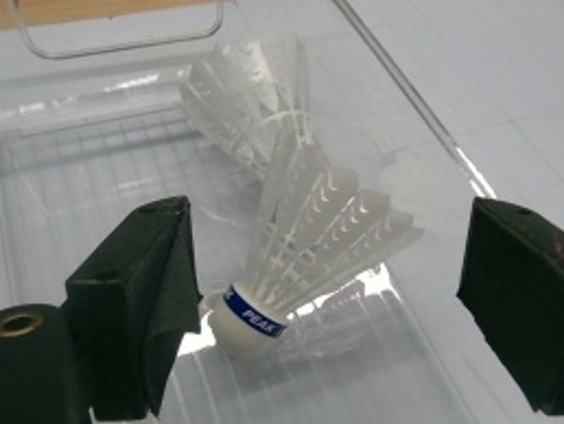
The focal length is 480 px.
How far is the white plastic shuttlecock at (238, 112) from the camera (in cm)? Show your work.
True span ≈ 5.2 cm
Edges: (194, 125), (307, 92)
Apparent span = √((307 - 194)² + (125 - 92)²) = 118 px
Distance = focal length × true span / apparent span = 480 × 5.2 / 118 = 21.2 cm
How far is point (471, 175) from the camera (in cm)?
25.5
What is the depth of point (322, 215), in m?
0.15
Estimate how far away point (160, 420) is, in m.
0.17
